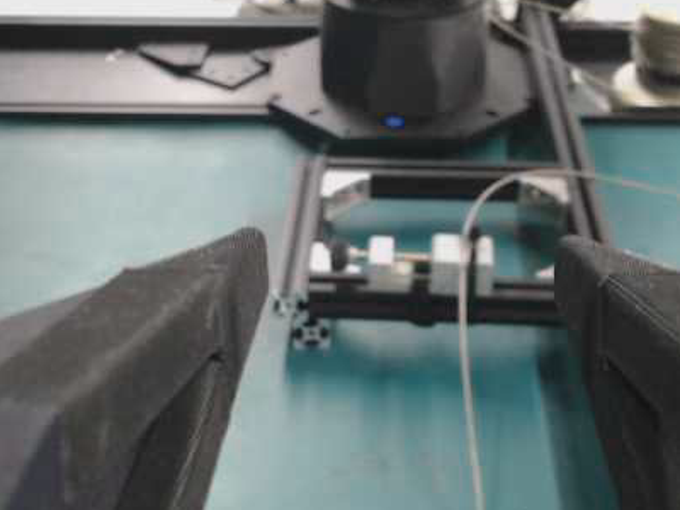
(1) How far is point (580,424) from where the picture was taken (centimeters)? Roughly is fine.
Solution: 53 cm.
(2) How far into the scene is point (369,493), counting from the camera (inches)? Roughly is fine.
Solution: I'd estimate 20 in.
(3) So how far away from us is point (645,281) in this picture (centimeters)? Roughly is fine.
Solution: Its depth is about 13 cm.
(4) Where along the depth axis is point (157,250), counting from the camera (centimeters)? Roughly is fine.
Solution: Point (157,250) sits about 66 cm away.
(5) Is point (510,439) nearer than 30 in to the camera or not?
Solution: yes
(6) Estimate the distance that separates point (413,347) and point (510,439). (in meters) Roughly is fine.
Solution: ~0.08 m
